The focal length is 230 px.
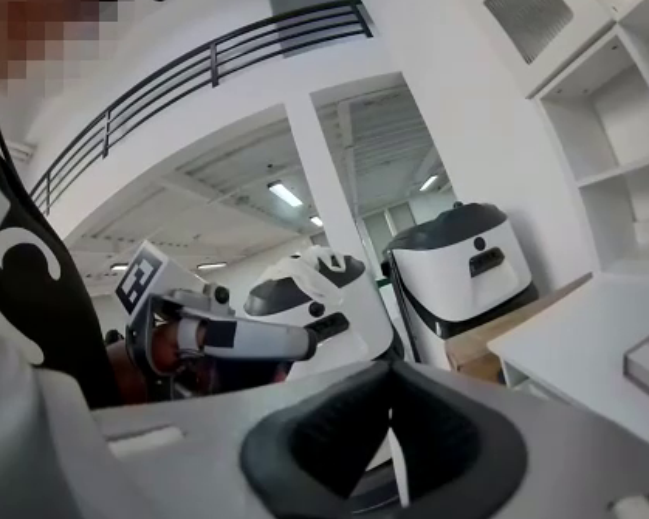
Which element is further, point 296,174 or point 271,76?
point 296,174

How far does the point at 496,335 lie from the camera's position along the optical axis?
529mm

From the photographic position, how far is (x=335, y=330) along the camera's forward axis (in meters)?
0.841

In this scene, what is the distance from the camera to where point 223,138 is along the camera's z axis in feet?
6.318

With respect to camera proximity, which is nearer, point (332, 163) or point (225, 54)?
point (332, 163)

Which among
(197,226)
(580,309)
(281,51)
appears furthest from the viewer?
(197,226)

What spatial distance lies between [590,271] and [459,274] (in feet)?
1.726

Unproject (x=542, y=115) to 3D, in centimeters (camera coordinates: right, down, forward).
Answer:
(52.1, -36.9, 35.4)

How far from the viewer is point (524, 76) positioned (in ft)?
1.134

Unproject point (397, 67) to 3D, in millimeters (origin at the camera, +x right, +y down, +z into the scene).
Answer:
(531, -1672, 1591)

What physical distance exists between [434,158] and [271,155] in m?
3.086

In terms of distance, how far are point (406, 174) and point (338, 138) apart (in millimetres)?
1957

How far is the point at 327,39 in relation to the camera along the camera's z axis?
6.049ft

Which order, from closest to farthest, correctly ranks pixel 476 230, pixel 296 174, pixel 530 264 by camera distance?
1. pixel 476 230
2. pixel 530 264
3. pixel 296 174

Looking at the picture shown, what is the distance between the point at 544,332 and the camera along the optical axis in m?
0.317

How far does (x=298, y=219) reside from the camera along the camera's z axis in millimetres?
4886

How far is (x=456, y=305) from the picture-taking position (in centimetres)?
76.6

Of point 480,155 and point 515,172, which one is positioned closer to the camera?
point 515,172

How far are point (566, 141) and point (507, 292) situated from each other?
1.987ft

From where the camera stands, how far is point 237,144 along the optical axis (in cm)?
252.2

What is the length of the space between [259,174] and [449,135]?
2.686m

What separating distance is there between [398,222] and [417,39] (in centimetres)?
347.0

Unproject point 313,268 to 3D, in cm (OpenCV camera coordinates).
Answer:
(-3.9, 3.3, 84.4)
